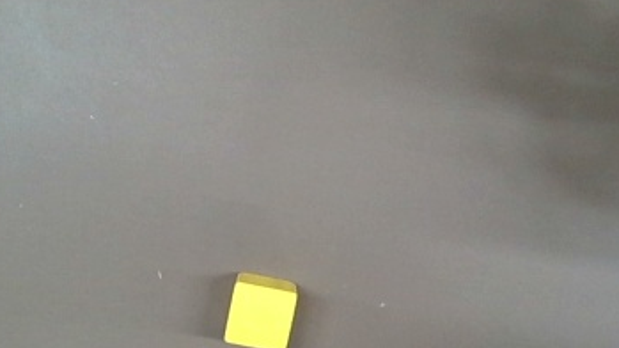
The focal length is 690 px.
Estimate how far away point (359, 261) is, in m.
0.587
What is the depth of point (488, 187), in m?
0.583
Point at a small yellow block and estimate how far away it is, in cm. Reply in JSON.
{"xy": [263, 304], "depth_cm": 53.8}
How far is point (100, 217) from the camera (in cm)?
57.9
